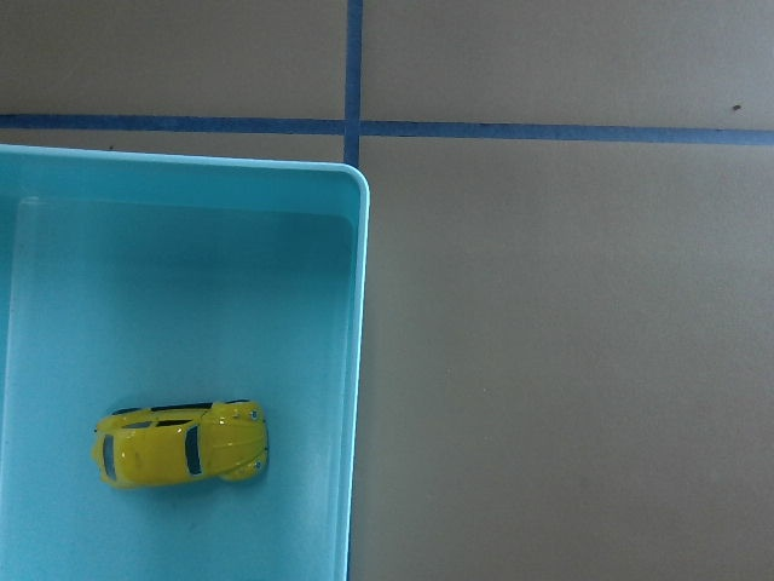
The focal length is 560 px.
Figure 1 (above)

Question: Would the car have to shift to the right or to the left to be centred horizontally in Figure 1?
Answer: Right.

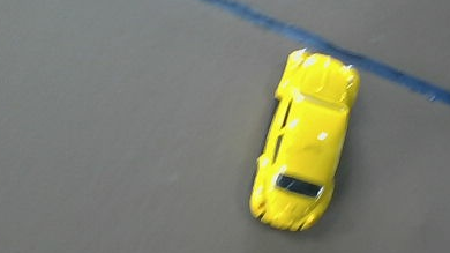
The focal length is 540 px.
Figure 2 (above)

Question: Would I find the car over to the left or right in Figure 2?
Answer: Right.

